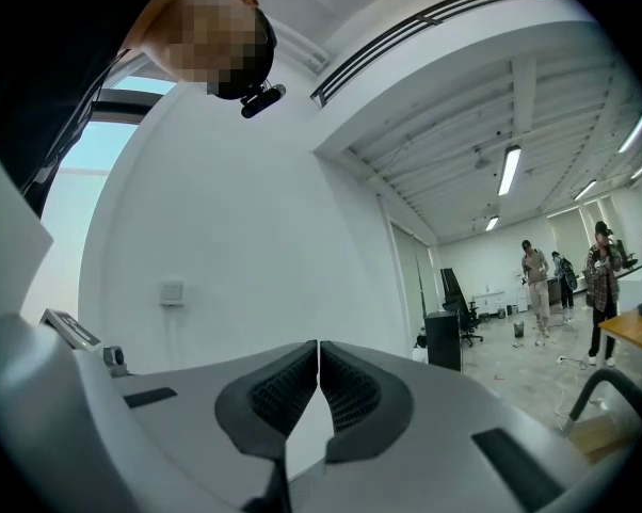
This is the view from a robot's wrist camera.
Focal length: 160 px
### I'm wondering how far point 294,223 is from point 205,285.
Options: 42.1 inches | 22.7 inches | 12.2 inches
22.7 inches

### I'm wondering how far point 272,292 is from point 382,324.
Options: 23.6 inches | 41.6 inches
41.6 inches

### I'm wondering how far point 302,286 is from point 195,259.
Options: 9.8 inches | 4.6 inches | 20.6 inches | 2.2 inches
20.6 inches

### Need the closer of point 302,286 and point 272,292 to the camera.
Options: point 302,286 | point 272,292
point 272,292

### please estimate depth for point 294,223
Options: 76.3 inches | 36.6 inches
36.6 inches

